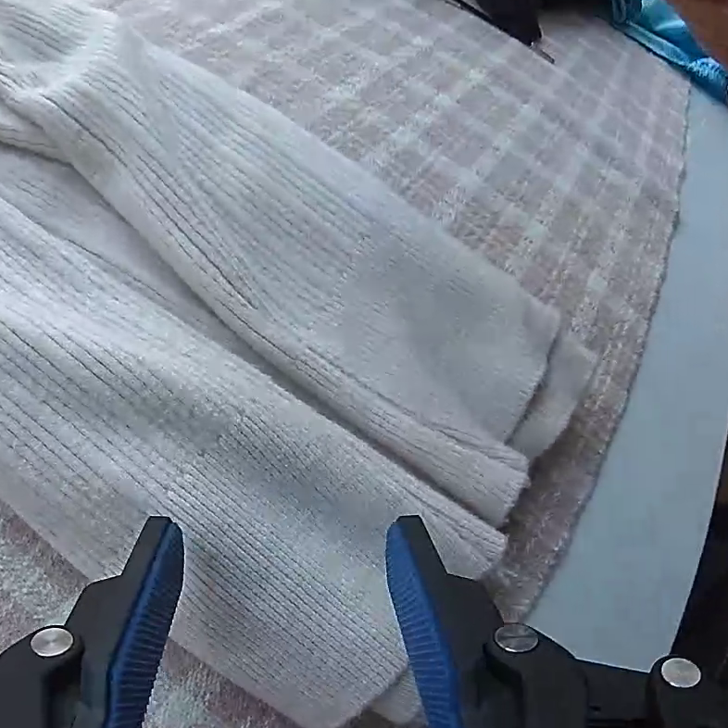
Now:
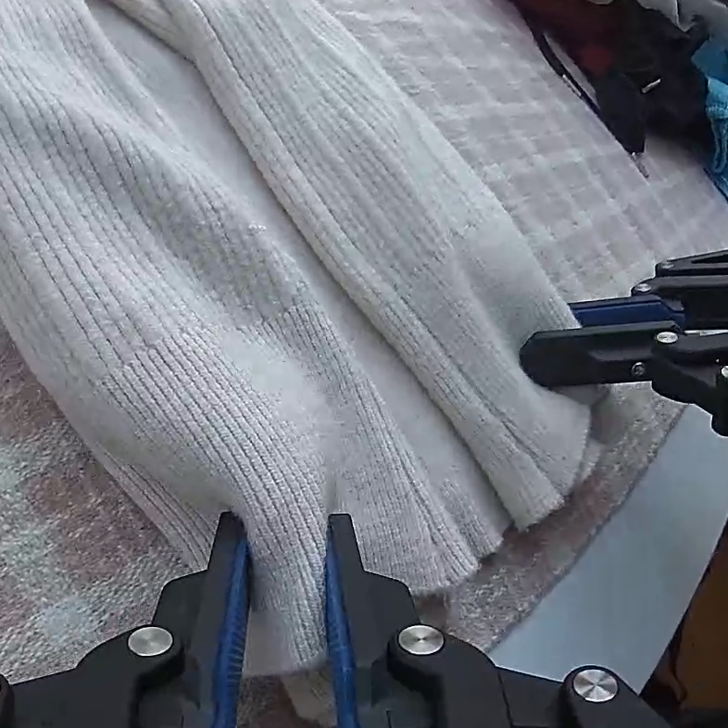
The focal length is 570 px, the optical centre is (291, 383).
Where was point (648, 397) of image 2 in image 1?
[622, 294]
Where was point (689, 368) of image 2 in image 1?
moved
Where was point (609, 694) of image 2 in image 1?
on the gripper
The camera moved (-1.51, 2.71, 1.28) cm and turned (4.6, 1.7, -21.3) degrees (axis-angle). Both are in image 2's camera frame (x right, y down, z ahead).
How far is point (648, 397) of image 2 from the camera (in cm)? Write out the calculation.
In image 1: (622, 294)
Lens distortion: too large to triangulate
Estimated depth: about 21.7 cm
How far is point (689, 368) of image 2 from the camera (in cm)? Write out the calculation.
In image 1: it moved, so can't triangulate
Estimated depth: about 15.4 cm
